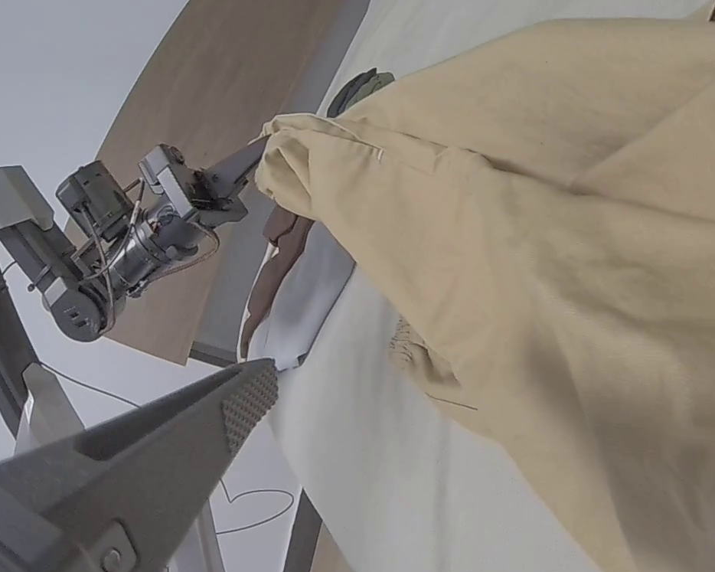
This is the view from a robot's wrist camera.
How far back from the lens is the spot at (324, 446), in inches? 17.1 inches from the camera.
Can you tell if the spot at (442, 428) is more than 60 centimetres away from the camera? no
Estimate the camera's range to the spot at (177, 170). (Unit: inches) Close to 13.3 inches.
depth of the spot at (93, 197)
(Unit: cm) About 34.8 centimetres.
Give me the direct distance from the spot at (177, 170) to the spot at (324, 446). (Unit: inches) Roughly 12.0 inches.
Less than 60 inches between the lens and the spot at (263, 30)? yes
